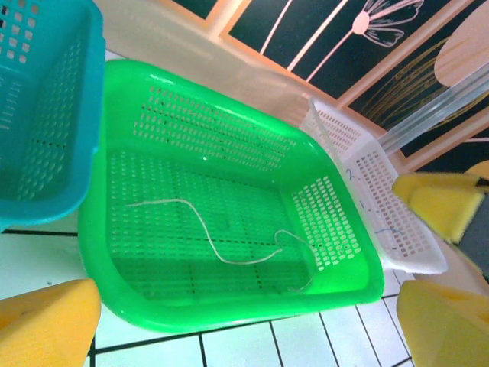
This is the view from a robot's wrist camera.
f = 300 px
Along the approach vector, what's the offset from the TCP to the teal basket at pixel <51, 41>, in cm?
The forward distance from the fingertips along the tool axis to the teal basket at pixel <51, 41> is 27.3 centimetres.
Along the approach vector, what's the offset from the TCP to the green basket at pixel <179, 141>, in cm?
The forward distance from the fingertips along the tool axis to the green basket at pixel <179, 141> is 30.8 centimetres.
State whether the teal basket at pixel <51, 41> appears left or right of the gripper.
The teal basket at pixel <51, 41> is positioned to the gripper's left.
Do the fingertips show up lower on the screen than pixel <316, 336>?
No.
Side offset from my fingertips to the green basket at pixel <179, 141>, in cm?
The lateral move that lines the hand up with the green basket at pixel <179, 141> is 8.6 centimetres to the left.
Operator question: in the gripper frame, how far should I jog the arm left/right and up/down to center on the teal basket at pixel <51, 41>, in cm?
The sideways and vertical offset from the gripper's axis to the teal basket at pixel <51, 41> is 20.1 centimetres to the left and 6.8 centimetres up.
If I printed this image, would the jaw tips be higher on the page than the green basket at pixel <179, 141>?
No.
